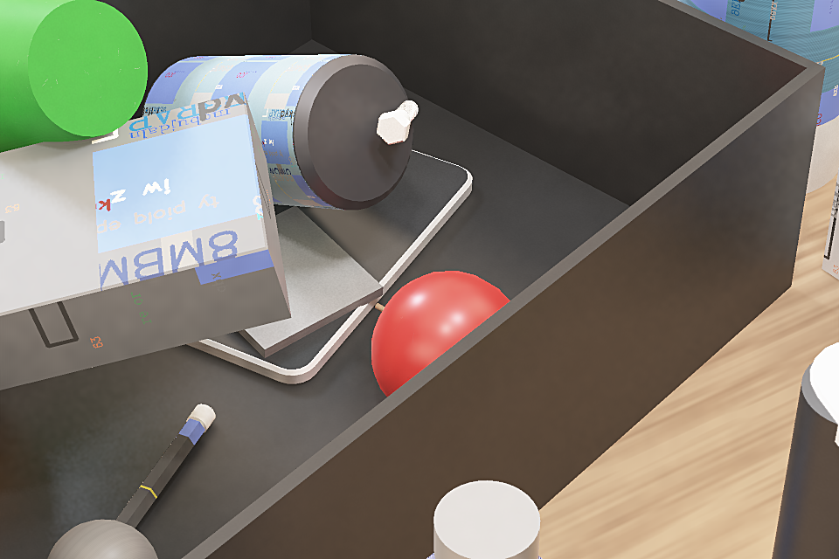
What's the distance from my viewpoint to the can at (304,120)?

From the look of it, the can at (304,120) is 0.810 meters from the camera.

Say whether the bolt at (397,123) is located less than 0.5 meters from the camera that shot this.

no

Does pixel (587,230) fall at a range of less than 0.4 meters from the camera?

no

